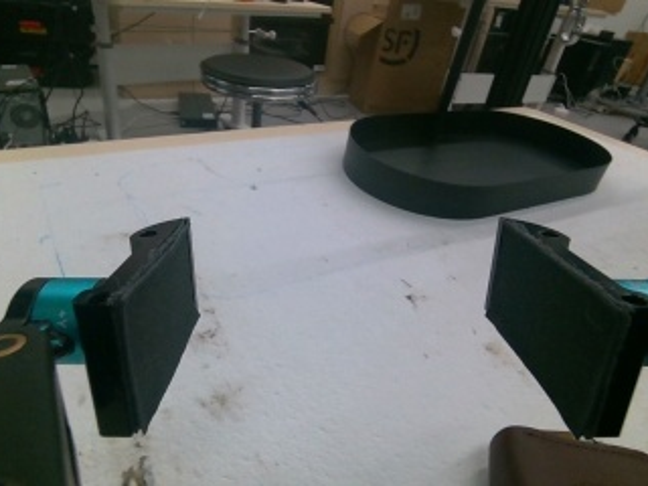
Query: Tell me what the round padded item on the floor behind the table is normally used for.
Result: Sitting on
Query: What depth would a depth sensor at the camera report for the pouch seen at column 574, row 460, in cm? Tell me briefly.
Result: It's about 16.1 cm away.
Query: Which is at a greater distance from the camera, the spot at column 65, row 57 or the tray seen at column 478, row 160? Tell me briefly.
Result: The spot at column 65, row 57.
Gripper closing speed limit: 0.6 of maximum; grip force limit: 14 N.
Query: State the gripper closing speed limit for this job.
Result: The gripper closing speed limit is 0.6 of maximum.
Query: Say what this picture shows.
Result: Two dark gripper fingers are open above a white, marked work surface, with a black oval tray further back and part of a brown object at the bottom right.
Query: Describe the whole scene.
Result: An open gripper with black finger pads and teal parts reaches over a white tabletop with dirt marks on it. A shallow black tray with rounded ends sits towards the back, and part of a brown item shows in the bottom right corner. Behind the table are a round stool, a cardboard box and some cables on the floor.
